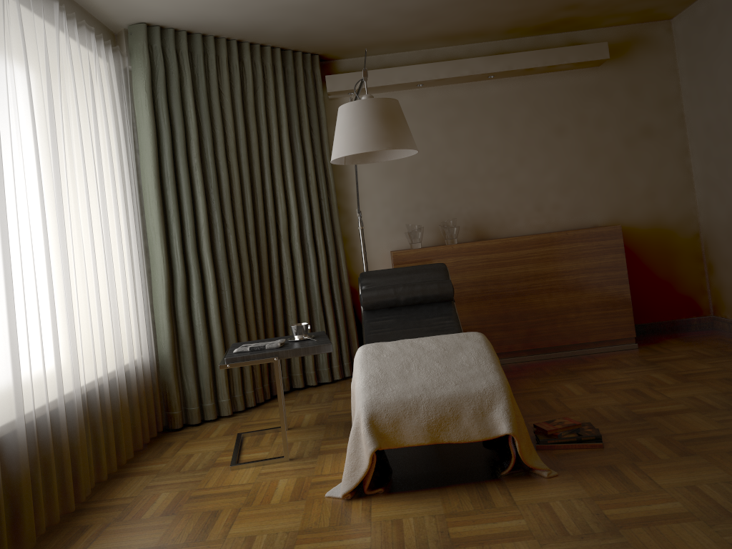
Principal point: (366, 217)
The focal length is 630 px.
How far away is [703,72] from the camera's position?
15.4 feet

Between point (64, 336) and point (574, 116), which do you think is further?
point (574, 116)

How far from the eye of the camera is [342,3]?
390 centimetres

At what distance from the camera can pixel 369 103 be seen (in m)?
3.06

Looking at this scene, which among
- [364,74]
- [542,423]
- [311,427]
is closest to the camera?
[542,423]

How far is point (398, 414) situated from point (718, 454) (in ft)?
4.16

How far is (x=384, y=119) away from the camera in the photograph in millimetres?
3040

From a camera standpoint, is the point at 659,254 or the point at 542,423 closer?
the point at 542,423

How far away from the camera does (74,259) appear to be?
2.94 meters

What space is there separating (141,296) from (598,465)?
251 centimetres

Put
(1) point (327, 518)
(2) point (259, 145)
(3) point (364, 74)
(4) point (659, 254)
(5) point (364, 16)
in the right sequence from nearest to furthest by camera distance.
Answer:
(1) point (327, 518)
(3) point (364, 74)
(5) point (364, 16)
(2) point (259, 145)
(4) point (659, 254)

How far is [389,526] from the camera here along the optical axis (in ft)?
7.18

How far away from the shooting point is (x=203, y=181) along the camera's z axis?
4019mm

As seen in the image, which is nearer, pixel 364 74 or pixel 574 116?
pixel 364 74

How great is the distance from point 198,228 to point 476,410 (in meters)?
2.25

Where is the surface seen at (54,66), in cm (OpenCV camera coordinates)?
(-143, -69, 291)

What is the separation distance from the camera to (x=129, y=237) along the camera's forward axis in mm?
3597

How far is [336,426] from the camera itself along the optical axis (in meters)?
3.48

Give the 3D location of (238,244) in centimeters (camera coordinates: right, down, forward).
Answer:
(-85, 18, 420)

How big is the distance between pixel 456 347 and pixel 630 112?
3172 millimetres

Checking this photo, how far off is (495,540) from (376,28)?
3405 mm

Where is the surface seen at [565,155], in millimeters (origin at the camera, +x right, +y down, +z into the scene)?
(1588, -496, 5037)

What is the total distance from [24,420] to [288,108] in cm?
289
